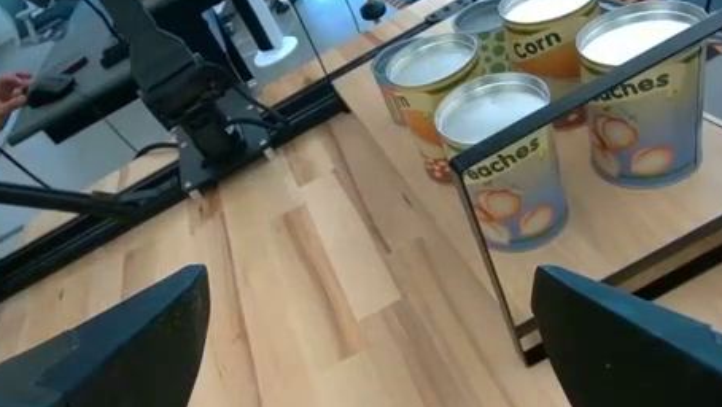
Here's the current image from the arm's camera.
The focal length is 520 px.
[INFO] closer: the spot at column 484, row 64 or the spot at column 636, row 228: the spot at column 636, row 228
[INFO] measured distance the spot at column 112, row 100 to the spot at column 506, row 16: 79.4cm
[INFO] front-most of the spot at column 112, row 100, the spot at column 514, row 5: the spot at column 514, row 5
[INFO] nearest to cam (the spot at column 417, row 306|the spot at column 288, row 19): the spot at column 417, row 306
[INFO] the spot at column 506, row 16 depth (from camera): 38.1cm
